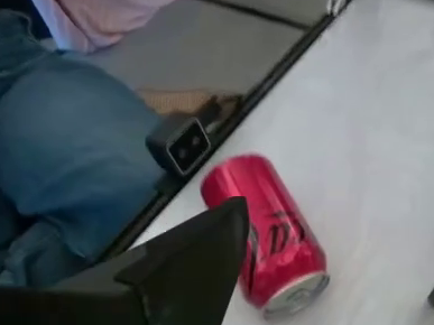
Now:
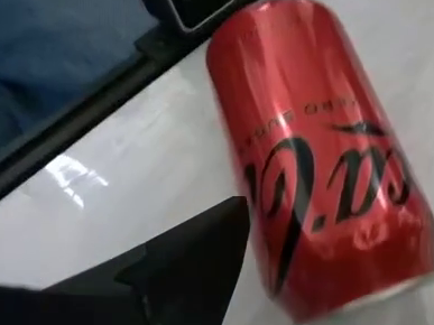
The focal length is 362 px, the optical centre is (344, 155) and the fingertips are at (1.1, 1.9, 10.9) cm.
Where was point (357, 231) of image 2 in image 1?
[279, 258]
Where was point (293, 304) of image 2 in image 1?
[256, 299]
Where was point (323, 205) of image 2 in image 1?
[264, 249]
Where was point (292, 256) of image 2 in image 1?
[253, 276]
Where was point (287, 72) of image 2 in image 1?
[242, 193]
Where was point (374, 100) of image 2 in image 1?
[287, 197]
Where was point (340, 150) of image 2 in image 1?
[269, 225]
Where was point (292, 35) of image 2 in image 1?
[243, 174]
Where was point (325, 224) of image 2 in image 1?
[265, 257]
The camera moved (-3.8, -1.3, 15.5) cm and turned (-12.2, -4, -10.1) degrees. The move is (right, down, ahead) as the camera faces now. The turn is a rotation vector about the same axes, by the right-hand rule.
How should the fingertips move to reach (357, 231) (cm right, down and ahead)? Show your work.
In image 1: (279, 258)
Lens distortion: small
With the camera's turn undone = (279, 258) rotated by (12.2, 4, 10.1) degrees = (297, 168)
Disparity in y = 168 − 231 = -63 px
Pixels from centre = 168 − 155 = 13 px
Depth = (focal length × move down − pixels from centre × move ahead) ÷ disparity = (362 × (-1.3) − 13 × 15.5) ÷ (-63) = (-470.6 − 201.5) ÷ (-63) = -672.1 ÷ (-63) = 10.7 cm
Right of the camera = (x − centre x) × depth ÷ focal length = (357 − 344) × 10.7 ÷ 362 = 0.4 cm
Down from the camera = (y − centre y) × depth ÷ focal length = (231 − 155) × 10.7 ÷ 362 = 2.2 cm
Offset = (right, down, depth) − fingertips = (0.4, 2.2, 10.7) − (1.1, 1.9, 10.9) = (-0.7, 0.3, -0.2) cm
Would closing now pinch that exact spot? yes
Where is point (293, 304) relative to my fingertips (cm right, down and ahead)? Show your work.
In image 1: (256, 299)
Lens distortion: small
With the camera's turn undone = (256, 299) rotated by (12.2, 4, 10.1) degrees = (271, 200)
Disparity in y = 200 − 304 = -104 px
Pixels from centre = 200 − 155 = 45 px
Depth = (focal length × move down − pixels from centre × move ahead) ÷ disparity = (362 × (-1.3) − 45 × 15.5) ÷ (-104) = (-470.6 − 697.5) ÷ (-104) = -1168.1 ÷ (-104) = 11.2 cm
Right of the camera = (x − centre x) × depth ÷ focal length = (293 − 344) × 11.2 ÷ 362 = -1.6 cm
Down from the camera = (y − centre y) × depth ÷ focal length = (304 − 155) × 11.2 ÷ 362 = 4.6 cm
Offset = (right, down, depth) − fingertips = (-1.6, 4.6, 11.2) − (1.1, 1.9, 10.9) = (-2.7, 2.7, 0.3) cm
Would closing now pinch that exact spot? no
